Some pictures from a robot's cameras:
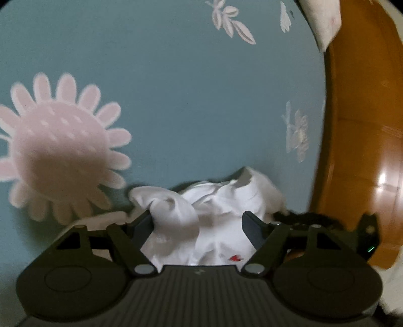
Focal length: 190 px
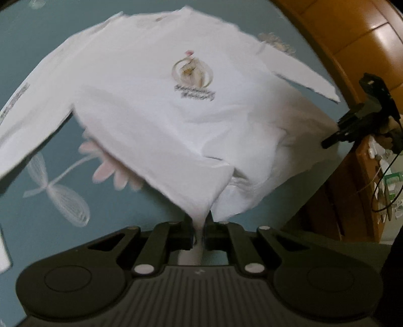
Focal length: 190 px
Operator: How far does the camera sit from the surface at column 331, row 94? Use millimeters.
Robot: 458 mm.
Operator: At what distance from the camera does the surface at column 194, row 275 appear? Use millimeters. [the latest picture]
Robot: 61 mm.
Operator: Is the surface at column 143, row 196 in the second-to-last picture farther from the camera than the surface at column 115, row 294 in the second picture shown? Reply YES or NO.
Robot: YES.
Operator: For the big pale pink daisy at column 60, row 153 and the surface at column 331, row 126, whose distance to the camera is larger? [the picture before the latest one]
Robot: The surface at column 331, row 126.
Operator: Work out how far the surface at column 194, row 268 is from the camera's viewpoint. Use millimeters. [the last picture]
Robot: 66 mm.
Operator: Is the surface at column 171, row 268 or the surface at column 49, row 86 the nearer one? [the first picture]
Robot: The surface at column 171, row 268.
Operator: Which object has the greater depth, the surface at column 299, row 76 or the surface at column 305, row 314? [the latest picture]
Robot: The surface at column 299, row 76.
